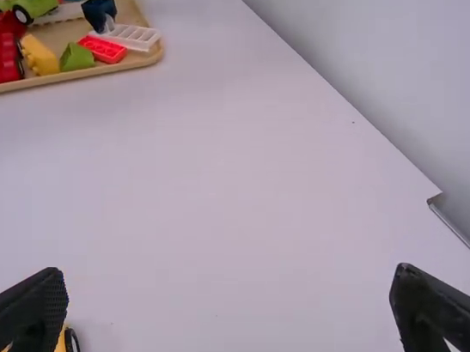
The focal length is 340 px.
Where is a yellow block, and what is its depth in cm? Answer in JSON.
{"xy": [41, 60], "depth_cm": 40.6}
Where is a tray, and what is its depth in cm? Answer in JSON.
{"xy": [57, 34], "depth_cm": 48.9}
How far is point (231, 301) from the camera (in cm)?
26.4
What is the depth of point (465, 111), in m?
0.335
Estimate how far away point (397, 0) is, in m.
0.369
